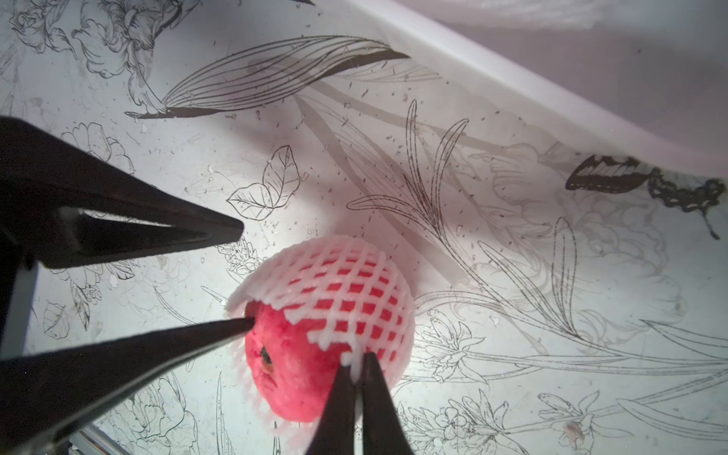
Operator: So which is further, the surface at column 301, row 271 or the surface at column 135, row 383? Format: JSON
Robot: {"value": "surface at column 301, row 271"}
Operator: Camera-to-surface at column 424, row 366 range? (Unit: centimetres) Format: JSON
Robot: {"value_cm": 16.9}
Operator: Give an estimate of the distance between the surface at column 135, row 383 and the surface at column 424, row 366. (Unit: centimetres) Format: JSON
Robot: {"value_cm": 15.1}
Operator: Is the separation between the surface at column 60, row 46 and the camera under 40 cm? Format: JSON
Robot: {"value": true}
Operator: Between the surface at column 301, row 271 and the surface at column 60, row 46, how far is it? (Unit: centimetres) Format: JSON
Robot: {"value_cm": 30.7}
Operator: If I'm looking through this camera, how far away is the surface at column 113, row 60? (Unit: centimetres) Format: JSON
Robot: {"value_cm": 20.8}
Operator: Give me the range from the camera to the surface at column 284, row 414. (Unit: centimetres) Format: JSON
Robot: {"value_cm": 10.6}
Operator: Distance, the surface at column 113, row 60 to the surface at column 284, row 414? (Unit: centimetres) Format: JSON
Robot: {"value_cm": 27.9}
